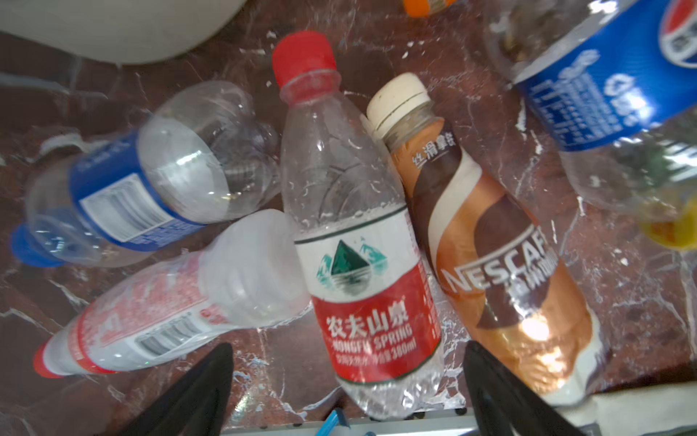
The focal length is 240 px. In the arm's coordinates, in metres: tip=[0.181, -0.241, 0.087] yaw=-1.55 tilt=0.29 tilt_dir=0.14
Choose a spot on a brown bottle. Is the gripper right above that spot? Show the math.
Brown bottle: at (512, 291)
Going straight down, the gripper lands at: (348, 333)
Gap right in the picture ≈ 0.073 m
Gap up in the picture ≈ 0.015 m
Picture right, in the arm's axes = (cos(yaw), sin(yaw)) = (cos(-1.55), sin(-1.55)) = (0.021, -1.000)
Picture up, in the arm's axes = (-sin(yaw), cos(yaw)) = (1.000, 0.021)
Move = gap right * picture right + gap up * picture up = 0.073 * (0.021, -1.000) + 0.015 * (1.000, 0.021) = (0.017, -0.073) m
New position = tip + move = (0.181, -0.241) + (0.017, -0.073) = (0.198, -0.314) m
Length of the move = sqrt(0.017^2 + (-0.073)^2) = 0.075 m
Lined up (within 0.02 m)? 0.075 >= 0.02, so no
